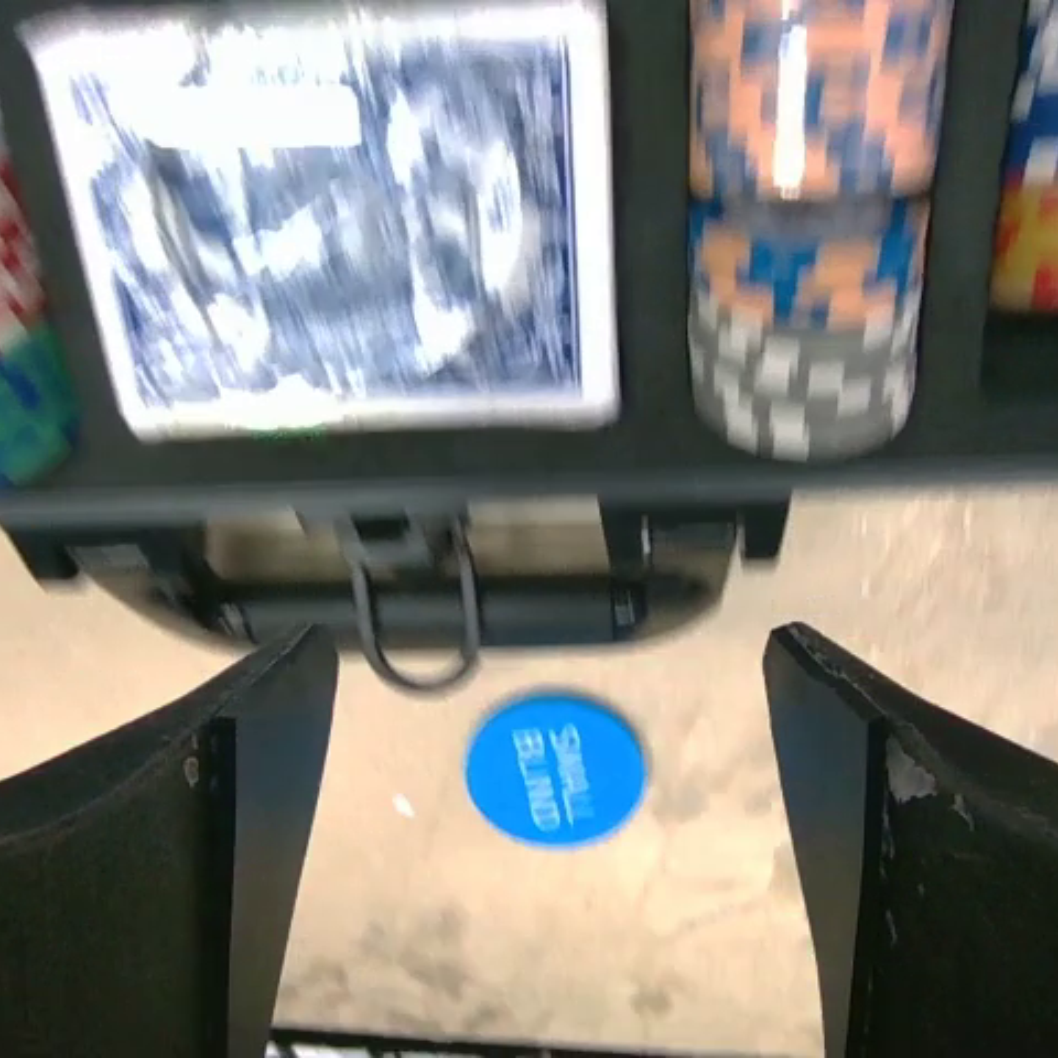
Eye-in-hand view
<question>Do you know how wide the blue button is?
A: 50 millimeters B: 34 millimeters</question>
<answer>A</answer>
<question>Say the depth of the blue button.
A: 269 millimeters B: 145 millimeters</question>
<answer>A</answer>
